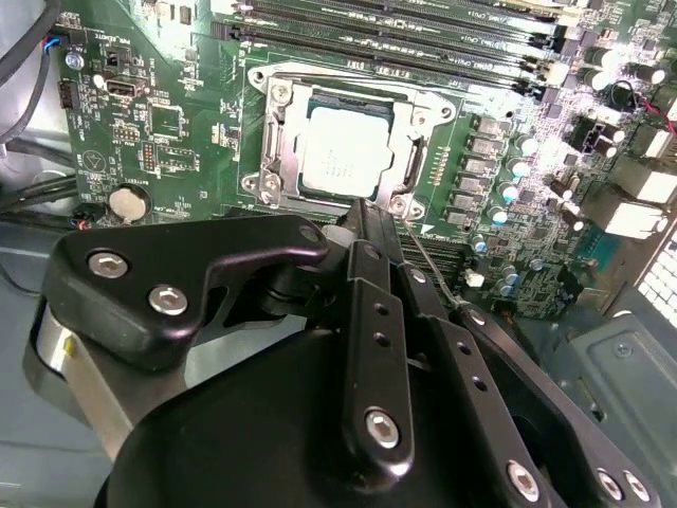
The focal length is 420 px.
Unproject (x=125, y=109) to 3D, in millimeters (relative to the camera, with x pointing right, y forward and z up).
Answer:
(-108, 213, 72)

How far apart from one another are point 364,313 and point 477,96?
162 millimetres

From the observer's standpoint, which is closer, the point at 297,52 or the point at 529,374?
the point at 529,374

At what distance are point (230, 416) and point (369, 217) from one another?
9.7 centimetres

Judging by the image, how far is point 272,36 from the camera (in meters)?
0.19

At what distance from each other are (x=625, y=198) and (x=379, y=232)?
14.8 cm

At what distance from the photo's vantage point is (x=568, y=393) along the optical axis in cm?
21.6

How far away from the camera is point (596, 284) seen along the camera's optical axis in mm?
241

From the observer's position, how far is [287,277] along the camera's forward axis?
10.7cm

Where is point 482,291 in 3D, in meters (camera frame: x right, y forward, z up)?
(0.094, 0.270, -0.026)

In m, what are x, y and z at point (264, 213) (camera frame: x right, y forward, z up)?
(-0.041, 0.241, 0.021)

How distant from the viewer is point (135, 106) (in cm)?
21.1

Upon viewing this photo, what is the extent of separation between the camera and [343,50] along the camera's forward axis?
196 mm

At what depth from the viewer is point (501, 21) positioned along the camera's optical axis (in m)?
0.19

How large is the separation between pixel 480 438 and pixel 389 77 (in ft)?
0.57

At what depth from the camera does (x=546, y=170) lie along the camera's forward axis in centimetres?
22.7

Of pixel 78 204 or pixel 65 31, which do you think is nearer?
pixel 65 31

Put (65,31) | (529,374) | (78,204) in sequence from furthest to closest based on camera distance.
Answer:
(78,204) → (65,31) → (529,374)

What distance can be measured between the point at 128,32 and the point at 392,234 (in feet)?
0.52

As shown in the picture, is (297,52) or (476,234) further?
(476,234)

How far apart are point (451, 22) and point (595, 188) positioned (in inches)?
4.76

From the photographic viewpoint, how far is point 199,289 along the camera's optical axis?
0.256ft

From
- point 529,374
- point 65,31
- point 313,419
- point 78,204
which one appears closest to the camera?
point 313,419
